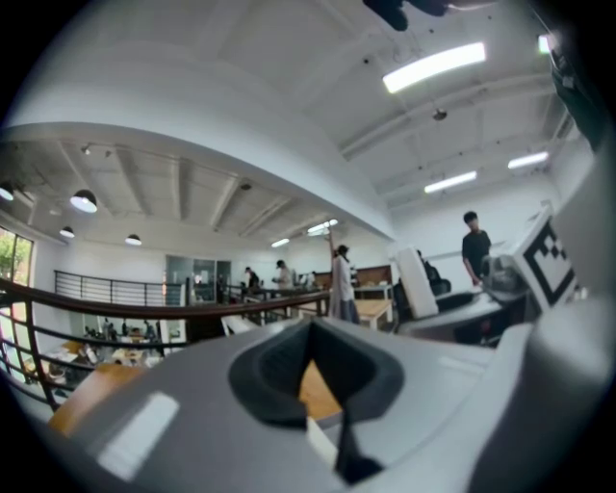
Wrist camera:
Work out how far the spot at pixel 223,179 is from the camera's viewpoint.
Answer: about 10.1 feet
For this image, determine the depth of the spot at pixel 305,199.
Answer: about 5.7 feet
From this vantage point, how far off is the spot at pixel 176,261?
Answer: about 14.2 feet
